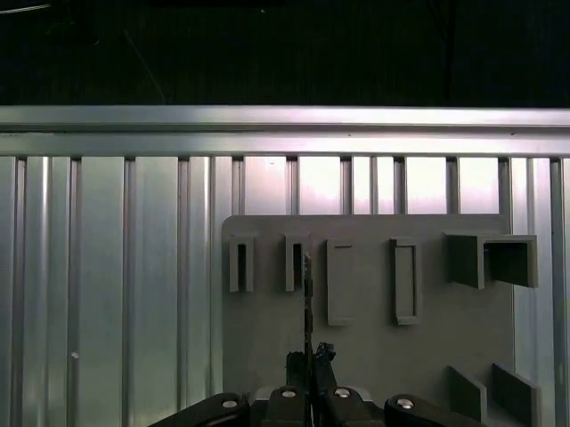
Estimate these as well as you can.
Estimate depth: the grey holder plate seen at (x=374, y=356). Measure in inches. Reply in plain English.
Depth: 9.8 in.
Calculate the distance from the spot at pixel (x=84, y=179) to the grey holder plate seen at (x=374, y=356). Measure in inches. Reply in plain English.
roughly 9.6 in
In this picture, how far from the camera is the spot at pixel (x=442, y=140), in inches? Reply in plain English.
That's 10.3 in.
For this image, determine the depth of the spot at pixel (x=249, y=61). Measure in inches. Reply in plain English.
It's roughly 42.3 in from the lens.
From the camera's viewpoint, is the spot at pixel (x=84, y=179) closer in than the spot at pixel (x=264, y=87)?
Yes
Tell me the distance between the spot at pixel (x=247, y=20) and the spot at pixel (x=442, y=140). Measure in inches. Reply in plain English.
Best guess: 39.9 in.
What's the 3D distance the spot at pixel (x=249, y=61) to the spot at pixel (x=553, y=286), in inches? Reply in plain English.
Estimated: 40.1 in.
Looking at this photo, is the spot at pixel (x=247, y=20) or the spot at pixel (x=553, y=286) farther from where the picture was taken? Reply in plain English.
The spot at pixel (x=247, y=20) lies farther out.
